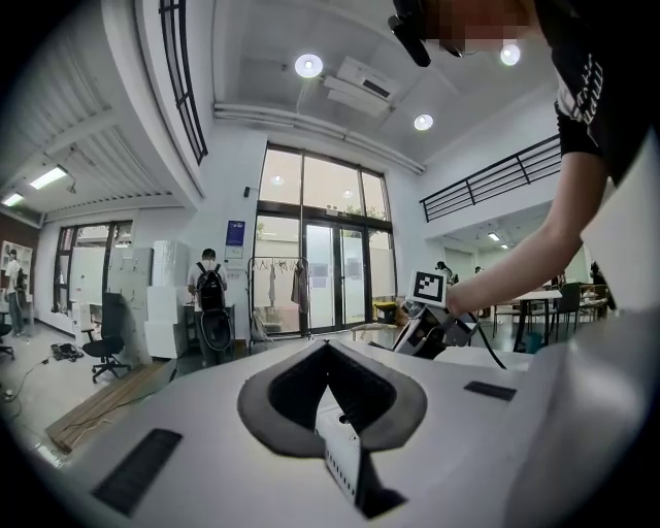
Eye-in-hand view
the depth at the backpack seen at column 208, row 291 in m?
Roughly 1.49 m from the viewpoint.
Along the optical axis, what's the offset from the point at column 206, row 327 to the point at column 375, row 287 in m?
The gap is 2.17 m.
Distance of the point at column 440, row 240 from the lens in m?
I'd estimate 4.28 m.
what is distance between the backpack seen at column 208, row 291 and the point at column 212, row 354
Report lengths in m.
roughly 0.78 m
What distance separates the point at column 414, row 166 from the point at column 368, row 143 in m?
Somewhere around 1.71 m.
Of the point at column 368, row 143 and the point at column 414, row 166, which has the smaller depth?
The point at column 368, row 143 is nearer the lens.
